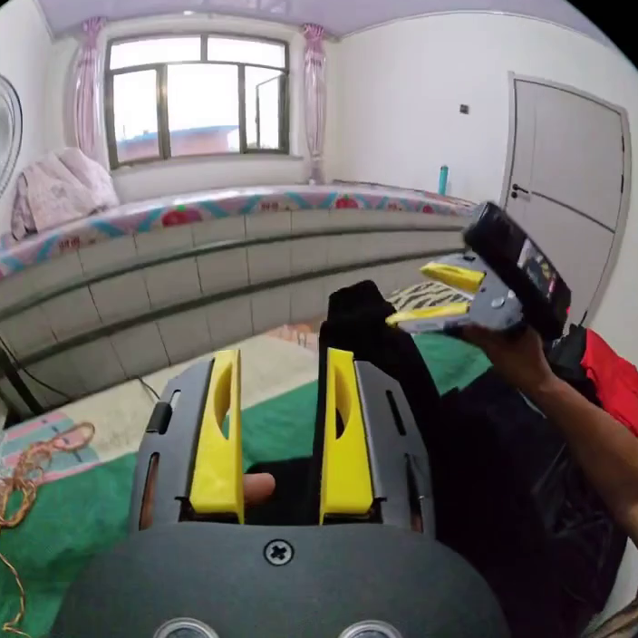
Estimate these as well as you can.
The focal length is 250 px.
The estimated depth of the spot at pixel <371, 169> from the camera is 313.7 centimeters.
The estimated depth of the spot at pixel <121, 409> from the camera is 47.9 centimeters.
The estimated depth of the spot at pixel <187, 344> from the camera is 119.6 centimeters.
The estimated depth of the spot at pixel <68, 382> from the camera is 83.1 centimeters.
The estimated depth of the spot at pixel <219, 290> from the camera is 119.8 centimeters.
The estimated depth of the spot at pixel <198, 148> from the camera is 261.6 centimeters.
